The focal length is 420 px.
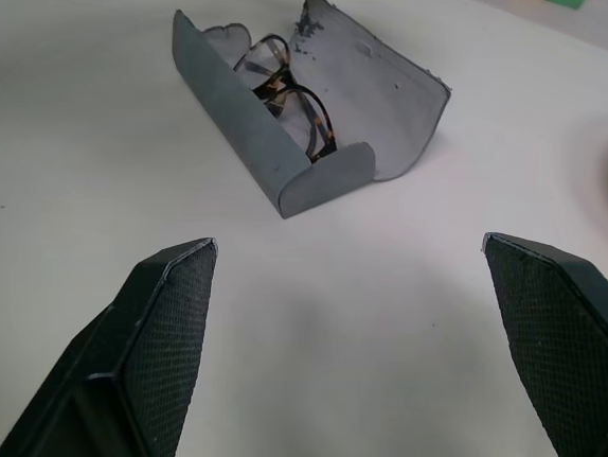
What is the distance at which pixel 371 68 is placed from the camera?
0.840 feet

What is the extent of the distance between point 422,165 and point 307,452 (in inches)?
6.56

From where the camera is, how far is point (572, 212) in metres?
0.228

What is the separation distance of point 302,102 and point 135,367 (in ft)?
0.737

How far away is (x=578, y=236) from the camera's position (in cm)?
21.7

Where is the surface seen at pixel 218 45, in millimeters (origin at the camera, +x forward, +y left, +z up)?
(291, 59, 128)

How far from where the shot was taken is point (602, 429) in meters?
0.061

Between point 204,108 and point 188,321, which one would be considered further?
point 204,108

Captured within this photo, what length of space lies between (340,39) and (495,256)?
0.724 ft

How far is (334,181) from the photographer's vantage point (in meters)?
0.210

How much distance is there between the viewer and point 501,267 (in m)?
0.093

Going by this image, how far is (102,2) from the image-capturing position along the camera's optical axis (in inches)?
14.39

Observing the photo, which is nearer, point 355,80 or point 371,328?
point 371,328

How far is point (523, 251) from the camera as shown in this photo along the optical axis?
0.084 meters

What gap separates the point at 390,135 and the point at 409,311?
12.4 cm

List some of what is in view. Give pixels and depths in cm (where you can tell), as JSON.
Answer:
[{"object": "grey case", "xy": [387, 111], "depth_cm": 25.4}, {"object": "wire-frame glasses", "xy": [291, 101]}]

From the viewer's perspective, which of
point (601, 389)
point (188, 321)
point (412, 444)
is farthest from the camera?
point (412, 444)

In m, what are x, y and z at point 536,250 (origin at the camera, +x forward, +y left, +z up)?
(0.081, -0.045, -0.004)
